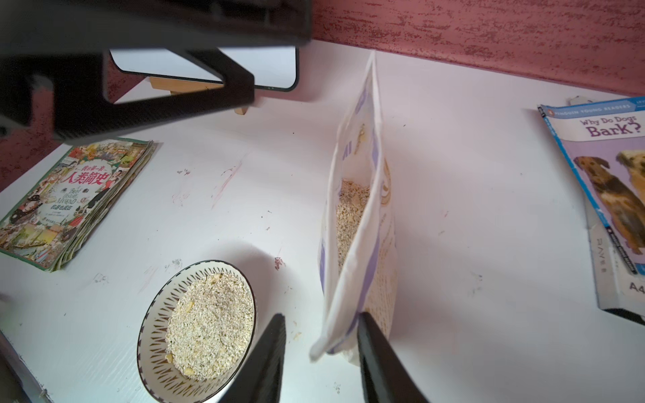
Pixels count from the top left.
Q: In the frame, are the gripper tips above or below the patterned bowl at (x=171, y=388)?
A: above
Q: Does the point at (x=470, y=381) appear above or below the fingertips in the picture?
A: below
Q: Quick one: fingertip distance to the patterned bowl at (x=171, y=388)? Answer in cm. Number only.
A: 20
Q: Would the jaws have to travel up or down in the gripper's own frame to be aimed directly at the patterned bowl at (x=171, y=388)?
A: down
